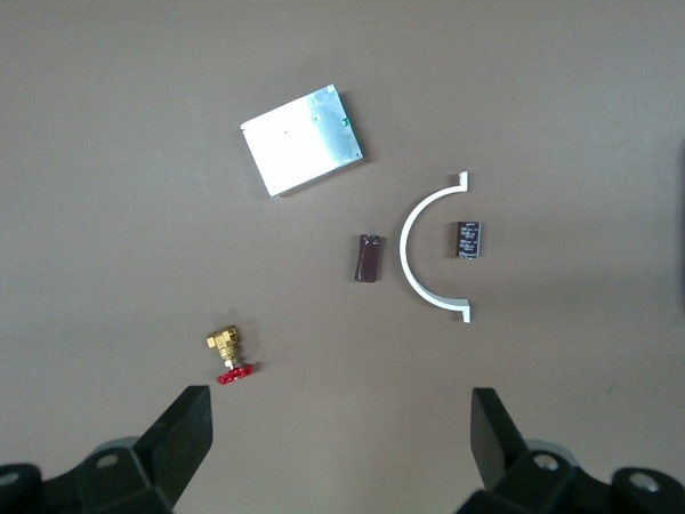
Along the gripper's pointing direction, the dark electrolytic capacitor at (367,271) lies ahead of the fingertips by 430 millimetres.
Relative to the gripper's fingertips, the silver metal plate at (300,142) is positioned 77 millimetres to the left, 157 millimetres up and 414 millimetres forward.
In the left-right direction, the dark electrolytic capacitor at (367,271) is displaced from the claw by 7 millimetres to the right.
